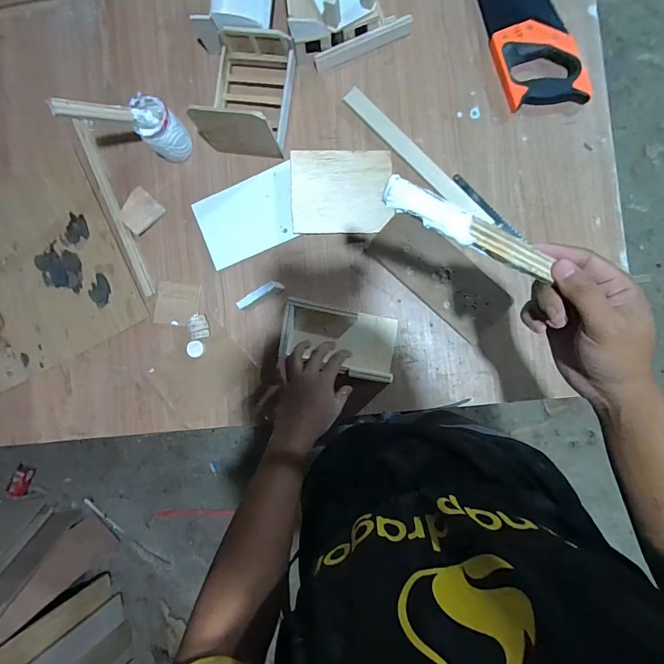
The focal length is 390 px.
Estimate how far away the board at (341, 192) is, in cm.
63.4
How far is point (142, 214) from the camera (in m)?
0.662
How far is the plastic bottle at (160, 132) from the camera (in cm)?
62.4
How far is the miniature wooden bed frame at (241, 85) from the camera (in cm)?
60.7
